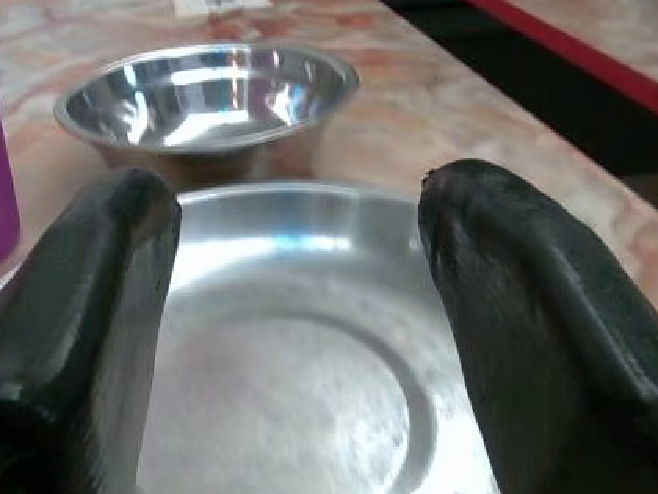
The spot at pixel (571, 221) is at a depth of 73 millimetres.
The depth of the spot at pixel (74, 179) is 295 millimetres.
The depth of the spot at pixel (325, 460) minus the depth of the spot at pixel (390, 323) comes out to -44 millimetres.
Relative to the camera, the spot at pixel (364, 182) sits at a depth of 296 millimetres.
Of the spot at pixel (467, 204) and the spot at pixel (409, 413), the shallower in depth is the spot at pixel (467, 204).
